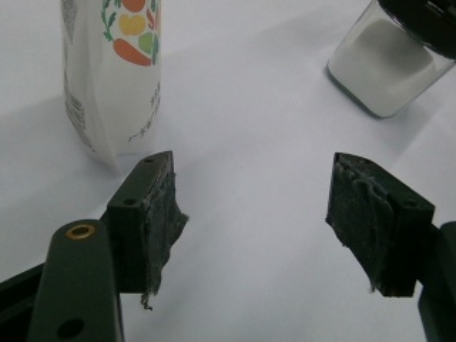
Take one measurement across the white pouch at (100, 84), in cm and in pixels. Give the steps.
Real size ≈ 4.2 cm
Endpoints: (64, 84), (158, 84)
Size in pixels = 158 − 64 = 94 px
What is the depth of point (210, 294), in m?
0.145
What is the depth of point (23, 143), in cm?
15.5
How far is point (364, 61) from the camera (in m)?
0.231
